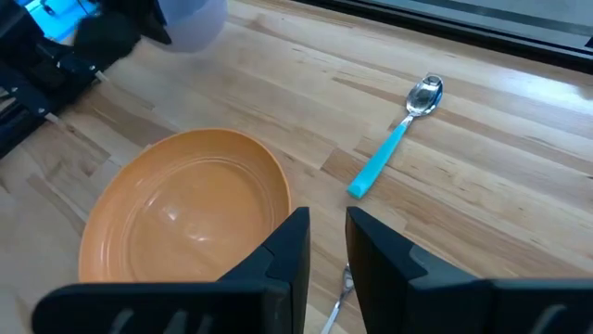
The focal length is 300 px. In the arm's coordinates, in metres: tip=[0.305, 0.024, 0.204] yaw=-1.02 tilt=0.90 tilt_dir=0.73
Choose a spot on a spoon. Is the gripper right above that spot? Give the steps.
Spoon: at (424, 96)
Where the gripper would land: (362, 295)
Gap right in the image ≈ 0.104 m
Gap up in the image ≈ 0.236 m
Image right, in the arm's axes = (cos(yaw), sin(yaw)) = (cos(-1.02), sin(-1.02)) = (0.523, -0.852)
Image up, in the arm's axes = (-sin(yaw), cos(yaw)) = (0.852, 0.523)
Move = gap right × image right + gap up × image up = 0.104 × (0.523, -0.852) + 0.236 × (0.852, 0.523) = (0.255, 0.035) m
Goal = tip + move = (0.305, 0.024) + (0.255, 0.035) = (0.560, 0.059) m
Length of the move = √(0.255² + 0.035²) = 0.257 m
Lined up (within 0.02 m)? 0.257 ≥ 0.02, so no
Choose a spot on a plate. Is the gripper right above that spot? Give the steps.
Plate: at (192, 205)
Where the gripper would land: (362, 295)
Gap right in the image ≈ -0.205 m
Gap up in the image ≈ 0.112 m
Image right, in the arm's axes = (cos(yaw), sin(yaw)) = (cos(-1.02), sin(-1.02)) = (0.523, -0.852)
Image up, in the arm's axes = (-sin(yaw), cos(yaw)) = (0.852, 0.523)
Move = gap right × image right + gap up × image up = -0.205 × (0.523, -0.852) + 0.112 × (0.852, 0.523) = (-0.012, 0.233) m
Goal = tip + move = (0.305, 0.024) + (-0.012, 0.233) = (0.293, 0.257) m
Length of the move = √((-0.012)² + 0.233²) = 0.233 m
Lined up (within 0.02 m)? 0.233 ≥ 0.02, so no
